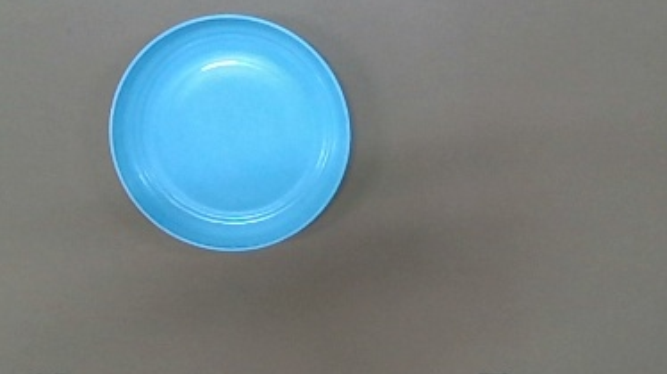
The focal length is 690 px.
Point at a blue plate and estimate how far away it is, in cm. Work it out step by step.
Position in the image: (229, 125)
Endpoints: (145, 48), (314, 217)
Apparent span = √((314 − 145)² + (217 − 48)²) = 239 px
Real span ≈ 19.8 cm
Depth = focal length × real span / apparent span = 690 × 19.8 / 239 = 57.2 cm
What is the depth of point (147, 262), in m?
0.610
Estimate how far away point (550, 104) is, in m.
0.595
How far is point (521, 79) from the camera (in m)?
0.591
